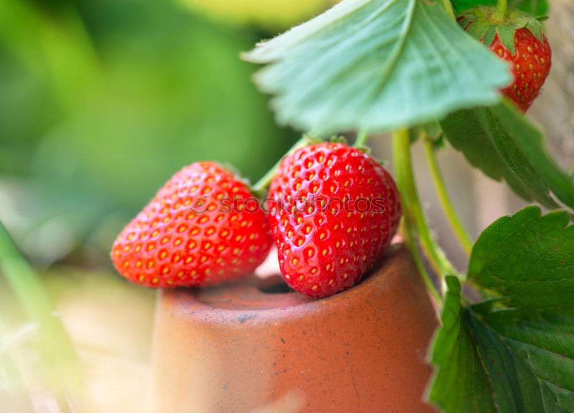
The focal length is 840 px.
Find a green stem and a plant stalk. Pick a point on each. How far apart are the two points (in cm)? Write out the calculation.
Green stem: pixel (410, 201), depth ≈ 21.4 cm
Plant stalk: pixel (446, 197), depth ≈ 23.1 cm
Offset across the image ≈ 1.2 cm
Depth offset = 23.1 - 21.4 = 1.7 cm
Distance = sqrt(offset across the image^2 + depth offset^2) = sqrt(1.2^2 + 1.7^2) = 2.1 cm
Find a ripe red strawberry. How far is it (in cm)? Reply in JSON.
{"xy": [194, 232], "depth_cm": 20.2}
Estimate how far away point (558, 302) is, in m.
0.185
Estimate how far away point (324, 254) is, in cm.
18.4
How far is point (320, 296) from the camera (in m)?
0.190
